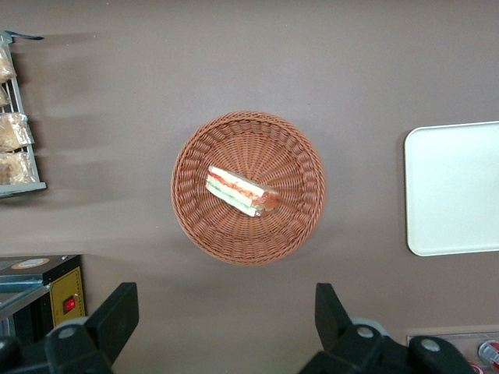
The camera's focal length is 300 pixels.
<question>Along the approach axis, how far is the sandwich ahead of the jaws (centimetres)? Format: JSON</question>
<answer>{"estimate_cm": 36.0}</answer>
